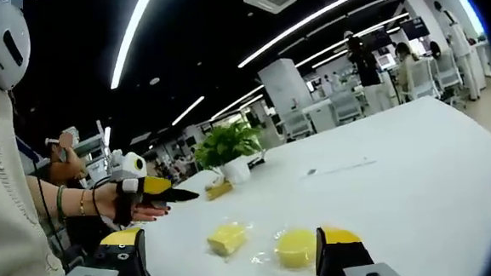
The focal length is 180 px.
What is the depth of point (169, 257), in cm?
48.5
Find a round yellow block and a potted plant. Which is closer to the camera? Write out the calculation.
Round yellow block: at (295, 248), depth ≈ 26.4 cm
Potted plant: at (224, 146), depth ≈ 86.9 cm
Depths: 26.4 < 86.9
Answer: round yellow block
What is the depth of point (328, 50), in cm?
487.3
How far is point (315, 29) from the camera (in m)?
3.917
